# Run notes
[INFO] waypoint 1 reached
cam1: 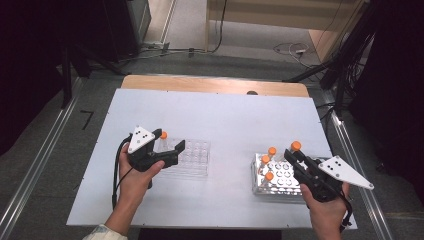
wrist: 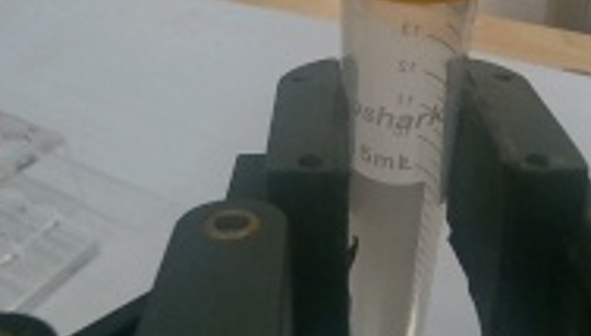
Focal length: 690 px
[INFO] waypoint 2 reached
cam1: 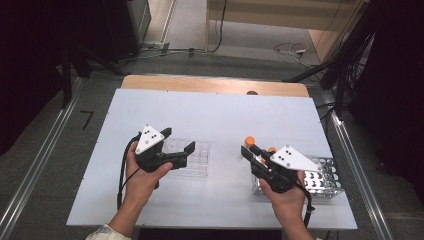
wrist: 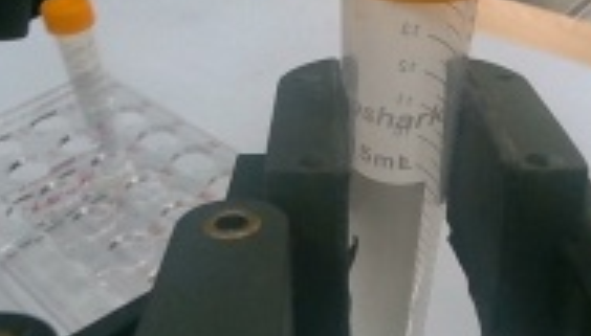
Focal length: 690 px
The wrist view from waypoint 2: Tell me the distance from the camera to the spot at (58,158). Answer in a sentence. From the lens, the spot at (58,158) is about 29.9 centimetres away.
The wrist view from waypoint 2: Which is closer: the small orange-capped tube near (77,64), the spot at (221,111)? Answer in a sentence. Comparing how far the small orange-capped tube near (77,64) and the spot at (221,111) are from the camera, the nearer is the small orange-capped tube near (77,64).
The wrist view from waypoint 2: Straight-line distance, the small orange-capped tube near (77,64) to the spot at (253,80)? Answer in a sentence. Going straight from the small orange-capped tube near (77,64) to the spot at (253,80) covers 17.2 centimetres.
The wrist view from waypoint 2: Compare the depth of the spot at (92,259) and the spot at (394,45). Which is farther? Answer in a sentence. Between the spot at (92,259) and the spot at (394,45), the object deeper in the scene is the spot at (92,259).
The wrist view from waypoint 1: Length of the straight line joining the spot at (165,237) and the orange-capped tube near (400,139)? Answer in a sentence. Between the spot at (165,237) and the orange-capped tube near (400,139), the distance is 28.9 centimetres.
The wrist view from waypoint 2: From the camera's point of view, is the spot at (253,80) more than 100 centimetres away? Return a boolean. false
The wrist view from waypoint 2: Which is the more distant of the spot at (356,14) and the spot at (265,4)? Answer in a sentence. Of the spot at (356,14) and the spot at (265,4), the camera is farther from the spot at (265,4).
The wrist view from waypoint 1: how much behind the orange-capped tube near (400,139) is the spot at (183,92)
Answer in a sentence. Measured from the camera, the spot at (183,92) sits behind the orange-capped tube near (400,139) by 38.3 centimetres.
